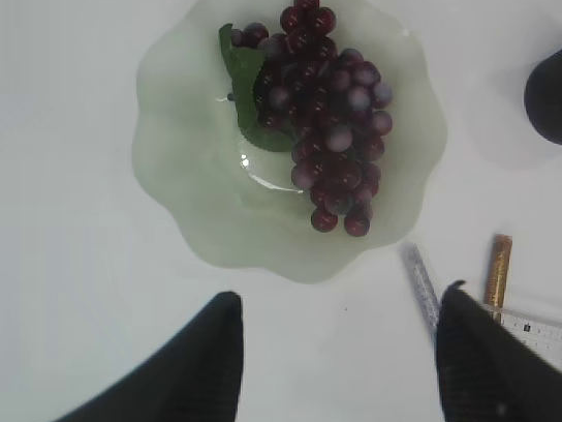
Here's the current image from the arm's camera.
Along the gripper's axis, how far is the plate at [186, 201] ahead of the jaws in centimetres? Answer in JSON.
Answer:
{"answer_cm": 22.7}
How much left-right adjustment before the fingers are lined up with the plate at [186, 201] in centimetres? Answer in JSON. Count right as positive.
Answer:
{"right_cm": -10.4}
